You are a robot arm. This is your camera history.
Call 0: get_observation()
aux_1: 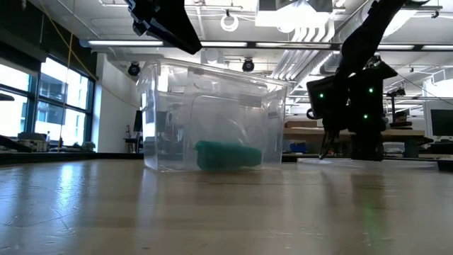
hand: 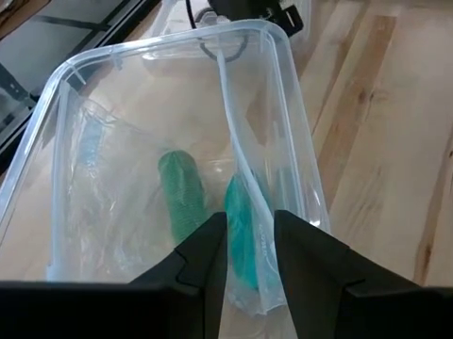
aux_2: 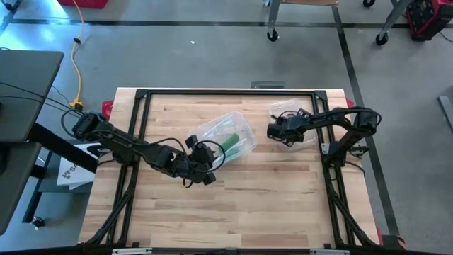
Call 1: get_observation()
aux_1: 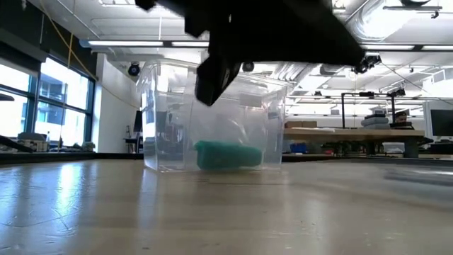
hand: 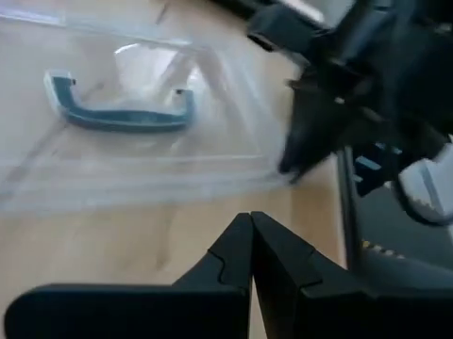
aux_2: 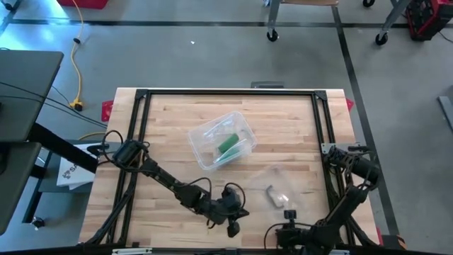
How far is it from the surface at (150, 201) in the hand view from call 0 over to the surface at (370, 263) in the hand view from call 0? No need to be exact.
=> 294mm.
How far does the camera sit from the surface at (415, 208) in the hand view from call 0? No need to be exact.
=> 288mm.
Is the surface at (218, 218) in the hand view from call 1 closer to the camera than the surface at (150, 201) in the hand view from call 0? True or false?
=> True.
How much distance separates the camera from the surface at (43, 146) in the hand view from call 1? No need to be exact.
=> 191mm.
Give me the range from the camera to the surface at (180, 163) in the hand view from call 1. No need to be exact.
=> 232mm.
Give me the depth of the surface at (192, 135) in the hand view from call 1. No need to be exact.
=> 254mm.
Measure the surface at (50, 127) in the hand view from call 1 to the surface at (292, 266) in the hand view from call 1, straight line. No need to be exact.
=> 195mm.
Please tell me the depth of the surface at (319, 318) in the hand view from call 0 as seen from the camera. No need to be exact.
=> 69mm.
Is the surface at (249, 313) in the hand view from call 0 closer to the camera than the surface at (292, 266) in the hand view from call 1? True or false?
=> False.
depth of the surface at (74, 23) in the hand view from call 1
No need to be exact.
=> 266mm.
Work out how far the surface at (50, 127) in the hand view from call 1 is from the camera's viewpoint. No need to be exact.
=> 200mm.
